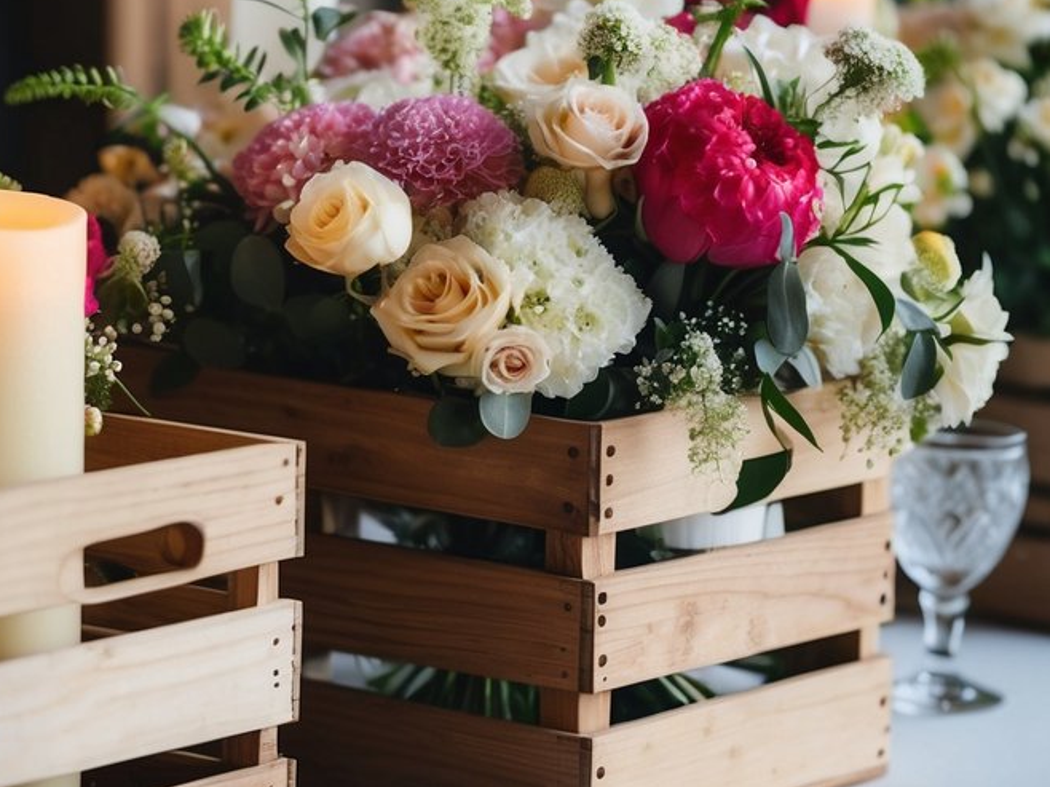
What would the glass goblet at pixel x=953, y=545 measure tip to tip?
=> 0.12 meters
How much distance separates the camera from the floral arrangement at pixel x=552, y=187?
=> 1.36 meters
